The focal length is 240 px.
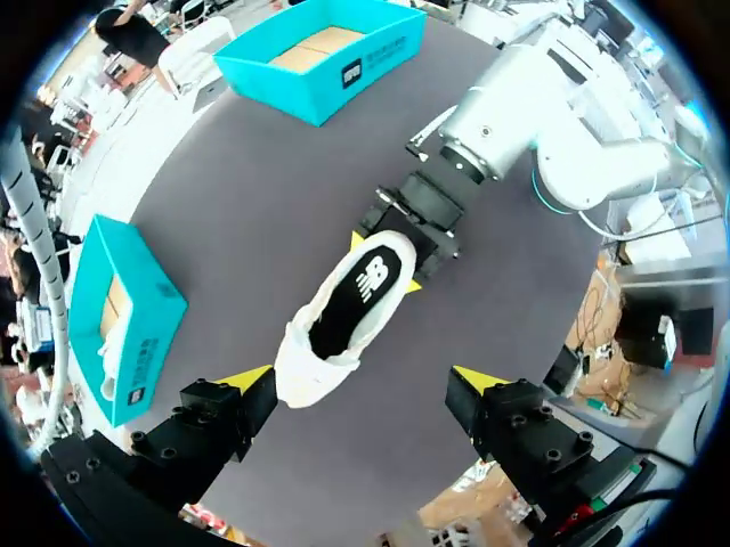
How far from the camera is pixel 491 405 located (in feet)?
0.216

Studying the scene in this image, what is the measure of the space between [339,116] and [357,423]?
55.7 cm

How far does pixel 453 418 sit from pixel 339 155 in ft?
1.657

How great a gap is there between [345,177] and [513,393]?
38.6 centimetres

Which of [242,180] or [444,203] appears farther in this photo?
[242,180]

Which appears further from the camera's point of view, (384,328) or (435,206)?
(384,328)

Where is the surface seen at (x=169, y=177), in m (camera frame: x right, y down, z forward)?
(-0.451, -0.237, 0.389)

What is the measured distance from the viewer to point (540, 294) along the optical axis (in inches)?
14.21

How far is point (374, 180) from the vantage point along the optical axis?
377 millimetres

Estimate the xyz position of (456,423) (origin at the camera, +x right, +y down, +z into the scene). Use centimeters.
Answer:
(16.8, 25.9, 35.3)

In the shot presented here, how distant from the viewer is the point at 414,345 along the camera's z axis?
0.362 m

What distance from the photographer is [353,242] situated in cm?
32.6

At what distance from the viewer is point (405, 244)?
0.827 ft

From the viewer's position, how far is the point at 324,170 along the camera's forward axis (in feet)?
1.245

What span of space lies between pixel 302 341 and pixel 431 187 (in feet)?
0.719

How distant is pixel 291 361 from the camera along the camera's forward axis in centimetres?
28.3
